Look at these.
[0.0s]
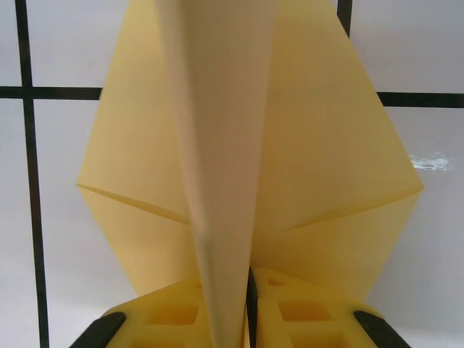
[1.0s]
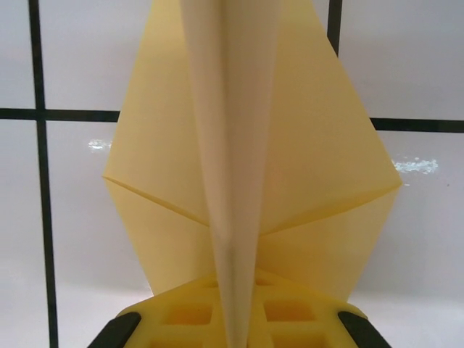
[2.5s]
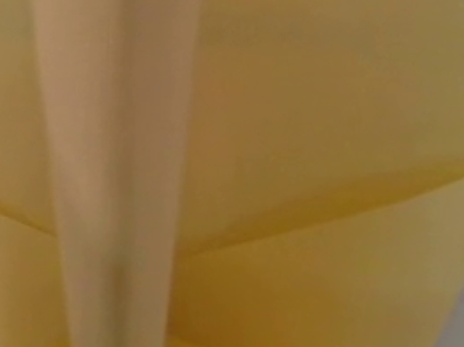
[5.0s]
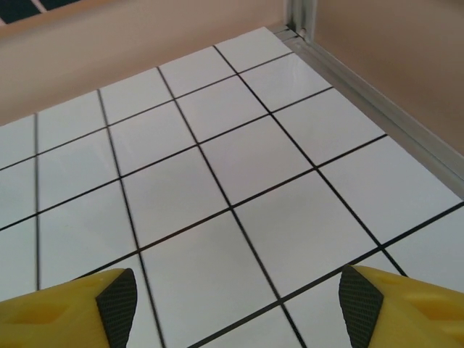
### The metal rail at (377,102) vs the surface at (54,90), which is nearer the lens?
The metal rail at (377,102).

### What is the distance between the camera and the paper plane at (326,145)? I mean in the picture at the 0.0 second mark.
3.4 inches.

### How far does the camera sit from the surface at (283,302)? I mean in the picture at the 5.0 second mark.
9.3 inches.

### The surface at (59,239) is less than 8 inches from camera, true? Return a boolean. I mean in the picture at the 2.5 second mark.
True

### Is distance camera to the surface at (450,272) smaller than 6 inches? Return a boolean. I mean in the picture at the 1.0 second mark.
True

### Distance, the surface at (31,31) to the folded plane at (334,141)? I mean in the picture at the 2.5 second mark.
1.6 inches.

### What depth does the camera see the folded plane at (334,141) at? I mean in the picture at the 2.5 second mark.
3.5 inches.

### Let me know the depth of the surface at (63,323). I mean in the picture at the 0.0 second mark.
4.2 inches.

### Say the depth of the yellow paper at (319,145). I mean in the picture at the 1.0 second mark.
3.3 inches.

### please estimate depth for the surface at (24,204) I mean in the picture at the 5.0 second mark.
13.1 inches.

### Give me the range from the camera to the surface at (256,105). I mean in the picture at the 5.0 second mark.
14.9 inches.

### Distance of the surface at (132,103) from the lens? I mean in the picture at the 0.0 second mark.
3.6 inches.

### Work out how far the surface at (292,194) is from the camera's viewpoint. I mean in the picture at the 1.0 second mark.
3.4 inches.

